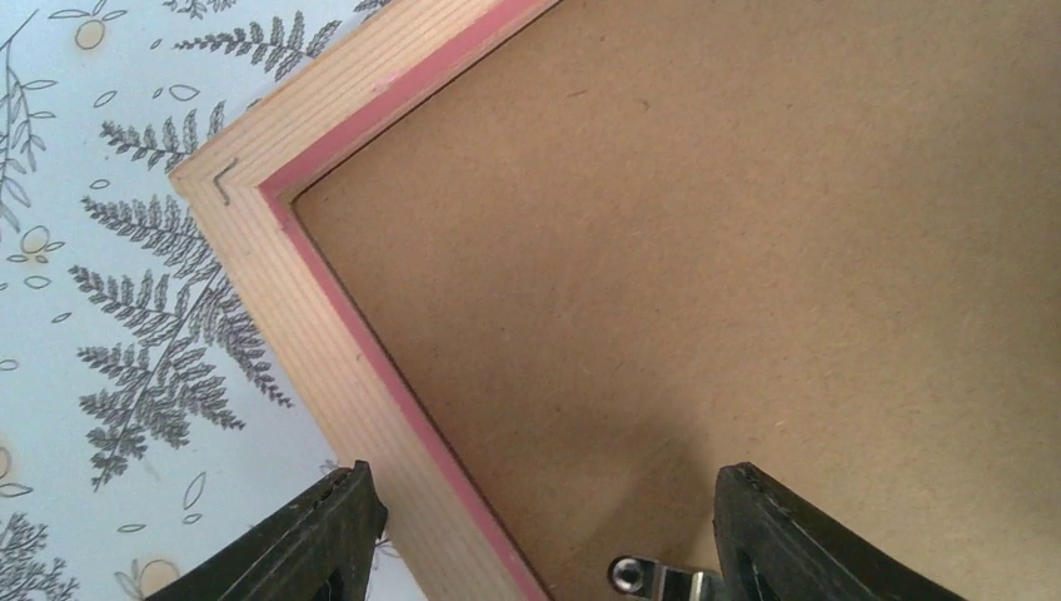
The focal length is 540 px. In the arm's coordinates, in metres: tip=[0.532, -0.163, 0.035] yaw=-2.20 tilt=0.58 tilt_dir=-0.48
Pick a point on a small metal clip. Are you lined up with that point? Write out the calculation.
Small metal clip: at (642, 579)
Going straight down, the gripper lands at: (549, 480)
Gap right in the image ≈ 0.017 m
Gap up in the image ≈ -0.017 m
Image right, in the arm's axes = (cos(yaw), sin(yaw)) = (cos(-2.20), sin(-2.20)) = (-0.589, -0.808)
Image up, in the arm's axes = (-sin(yaw), cos(yaw)) = (0.808, -0.589)
Move = gap right × image right + gap up × image up = 0.017 × (-0.589, -0.808) + (-0.017) × (0.808, -0.589) = (-0.024, -0.004) m
Goal = tip + move = (0.532, -0.163) + (-0.024, -0.004) = (0.508, -0.167) m
Length of the move = √((-0.024)² + (-0.004)²) = 0.024 m
Lined up (within 0.02 m)? 0.024 ≥ 0.02, so no
